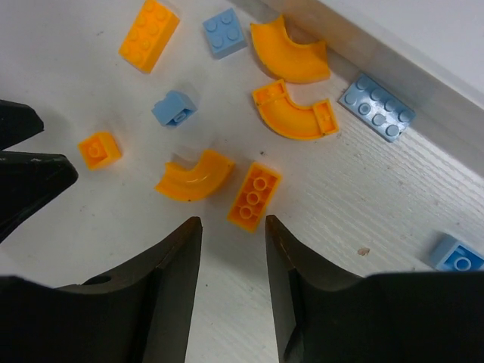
Question: with the gripper stationary, does the small orange brick at (100,151) need to move left to line up with it?
A. No
B. Yes
Answer: A

Question: Toward which side of the picture must the yellow square brick at (155,24) be pushed to come into line with the gripper?
A. left
B. right
Answer: B

Question: Does the small orange brick at (100,151) need to move down or up in the image so that it reaches the yellow square brick at (155,24)?
A. down
B. up
Answer: B

